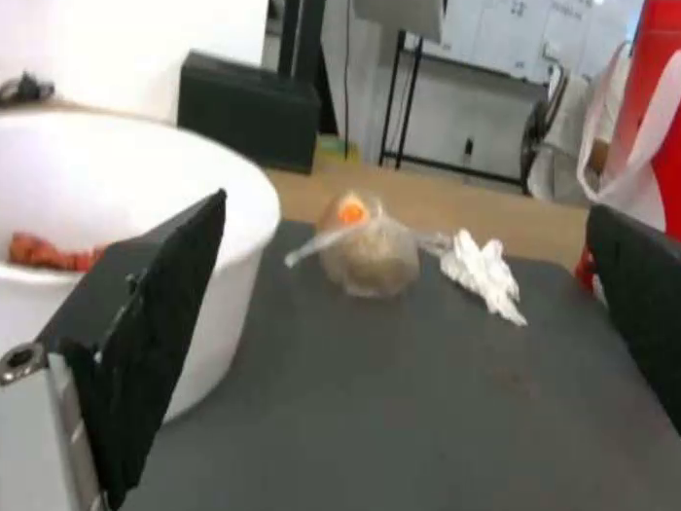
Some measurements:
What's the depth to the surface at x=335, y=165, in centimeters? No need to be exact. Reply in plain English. 81 cm.
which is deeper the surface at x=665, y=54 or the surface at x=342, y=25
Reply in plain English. That would be the surface at x=342, y=25.
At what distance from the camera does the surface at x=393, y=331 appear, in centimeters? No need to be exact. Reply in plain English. 44 cm or so.
